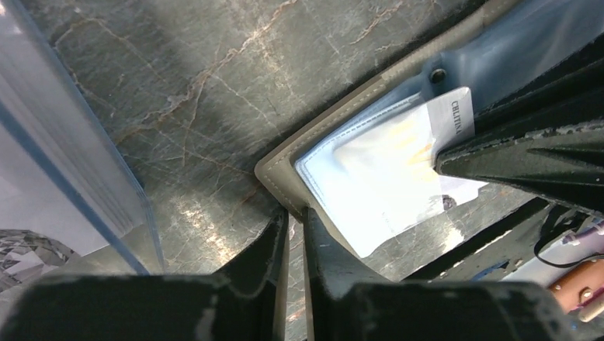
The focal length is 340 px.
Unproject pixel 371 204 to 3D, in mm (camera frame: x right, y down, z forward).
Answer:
(32, 16, 158)

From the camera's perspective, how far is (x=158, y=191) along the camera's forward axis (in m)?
0.115

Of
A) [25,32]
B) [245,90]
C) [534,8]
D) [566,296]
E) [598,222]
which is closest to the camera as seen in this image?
[25,32]

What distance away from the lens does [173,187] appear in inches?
4.59

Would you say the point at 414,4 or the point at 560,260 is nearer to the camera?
the point at 414,4

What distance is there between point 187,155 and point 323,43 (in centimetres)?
5.8

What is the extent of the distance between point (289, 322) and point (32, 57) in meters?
0.196

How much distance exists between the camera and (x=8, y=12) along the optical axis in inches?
2.80

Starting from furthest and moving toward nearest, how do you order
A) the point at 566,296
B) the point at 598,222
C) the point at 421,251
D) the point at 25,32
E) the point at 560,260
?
the point at 566,296
the point at 560,260
the point at 598,222
the point at 421,251
the point at 25,32

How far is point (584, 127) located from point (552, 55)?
0.194 feet

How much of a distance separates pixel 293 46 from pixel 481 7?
0.077m

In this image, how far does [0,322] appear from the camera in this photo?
11.7cm

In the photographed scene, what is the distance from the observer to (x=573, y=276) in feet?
1.817

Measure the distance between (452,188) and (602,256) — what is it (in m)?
0.529

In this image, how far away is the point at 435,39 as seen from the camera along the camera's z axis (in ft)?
0.409

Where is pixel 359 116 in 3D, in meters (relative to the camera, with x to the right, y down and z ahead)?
(0.022, -0.020, 0.126)

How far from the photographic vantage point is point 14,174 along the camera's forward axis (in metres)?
0.084

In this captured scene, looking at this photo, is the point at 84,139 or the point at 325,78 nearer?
the point at 84,139

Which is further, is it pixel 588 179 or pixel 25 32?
pixel 588 179

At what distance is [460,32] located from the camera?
0.126 m

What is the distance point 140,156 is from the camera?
0.342 feet

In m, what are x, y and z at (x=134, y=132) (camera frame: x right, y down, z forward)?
(-0.049, -0.011, 0.099)

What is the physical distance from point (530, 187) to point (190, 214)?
0.437 ft
